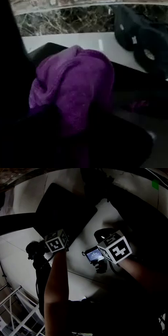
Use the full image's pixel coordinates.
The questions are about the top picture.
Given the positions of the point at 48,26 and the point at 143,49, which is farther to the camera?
the point at 48,26

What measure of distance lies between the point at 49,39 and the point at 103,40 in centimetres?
23.4

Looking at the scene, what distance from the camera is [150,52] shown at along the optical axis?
221mm

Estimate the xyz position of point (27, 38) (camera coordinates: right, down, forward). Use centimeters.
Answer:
(-29.0, -22.3, 47.3)

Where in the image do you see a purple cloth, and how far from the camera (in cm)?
[73,87], 9.8 cm

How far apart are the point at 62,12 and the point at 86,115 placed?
1.437 ft

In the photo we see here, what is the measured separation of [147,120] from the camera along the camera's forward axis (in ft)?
0.552

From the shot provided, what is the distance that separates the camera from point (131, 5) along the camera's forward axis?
32.8 centimetres

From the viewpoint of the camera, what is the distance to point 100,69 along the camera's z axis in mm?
107

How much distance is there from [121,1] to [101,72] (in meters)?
0.398

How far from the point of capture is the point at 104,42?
37.4cm

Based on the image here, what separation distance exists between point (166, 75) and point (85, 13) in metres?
0.362

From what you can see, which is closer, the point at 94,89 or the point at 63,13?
the point at 94,89

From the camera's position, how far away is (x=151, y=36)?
20.4 centimetres

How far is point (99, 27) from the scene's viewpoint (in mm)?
416

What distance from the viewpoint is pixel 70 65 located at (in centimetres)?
9.8

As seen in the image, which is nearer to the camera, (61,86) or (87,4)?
(61,86)

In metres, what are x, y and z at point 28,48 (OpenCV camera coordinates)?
(-0.234, -0.141, 0.401)
